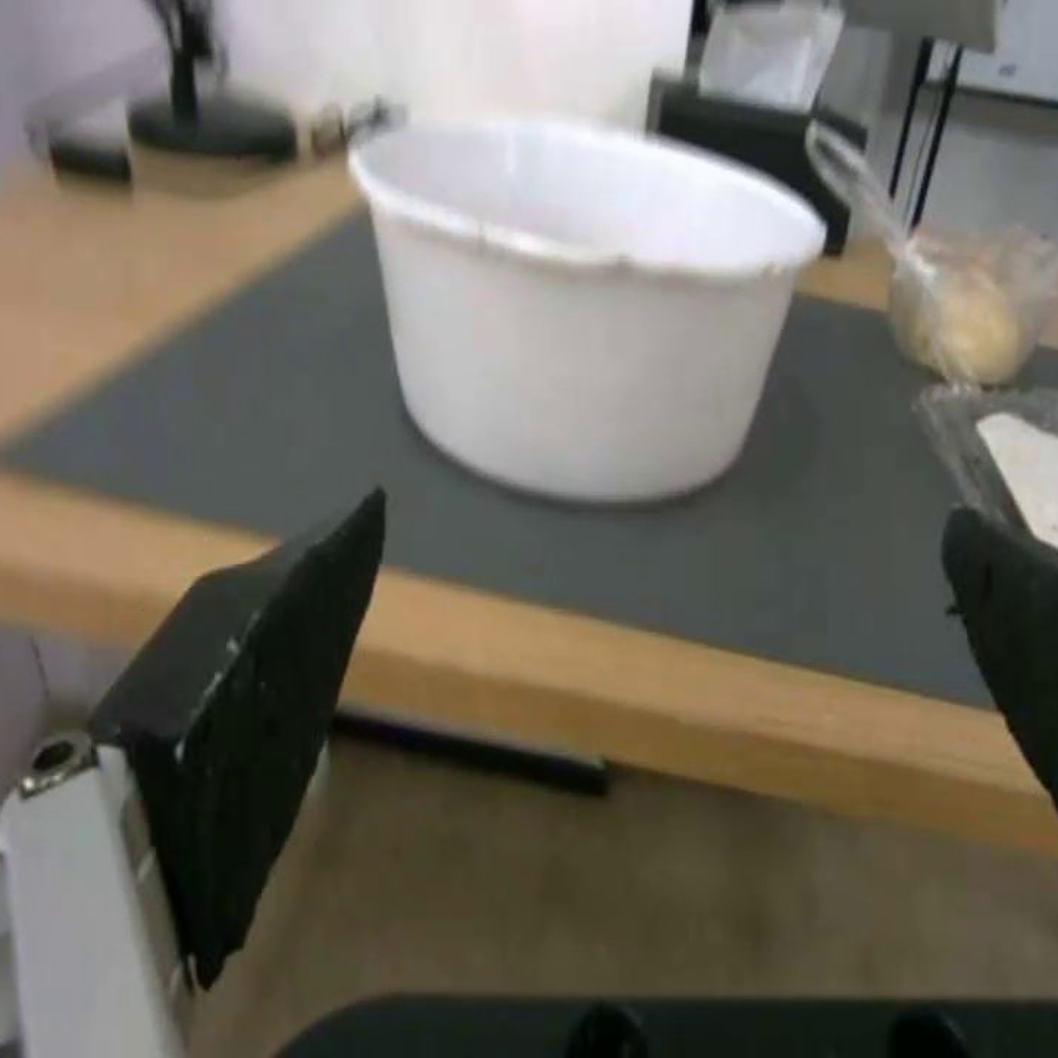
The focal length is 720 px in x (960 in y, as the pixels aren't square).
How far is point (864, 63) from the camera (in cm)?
255.0
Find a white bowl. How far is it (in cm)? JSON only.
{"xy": [592, 281], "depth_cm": 26.8}
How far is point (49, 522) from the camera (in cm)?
28.5
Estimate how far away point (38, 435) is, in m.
0.320
